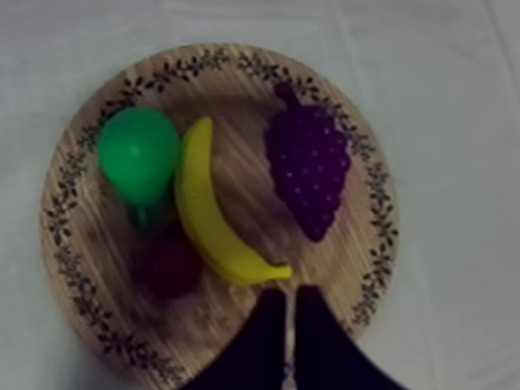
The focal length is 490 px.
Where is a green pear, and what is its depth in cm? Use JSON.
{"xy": [138, 151], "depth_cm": 32.9}
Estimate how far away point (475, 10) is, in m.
0.49
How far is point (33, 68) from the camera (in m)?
0.35
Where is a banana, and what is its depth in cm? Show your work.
Pixel: (201, 215)
Edge pixels: (181, 145), (257, 284)
Apparent span = √((257 − 181)² + (284 − 145)²) = 158 px
Real span ≈ 12.4 cm
Distance = focal length × real span ÷ apparent span = 490 × 12.4 ÷ 158 = 38.5 cm
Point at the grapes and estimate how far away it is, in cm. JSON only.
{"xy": [308, 164], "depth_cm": 37.8}
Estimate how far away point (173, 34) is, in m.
0.39
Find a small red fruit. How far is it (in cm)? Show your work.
Pixel: (168, 261)
Edge pixels: (149, 244), (188, 293)
Apparent span = √((188 − 149)² + (293 − 244)²) = 63 px
Real span ≈ 4.7 cm
Distance = focal length × real span ÷ apparent span = 490 × 4.7 ÷ 63 = 36.6 cm
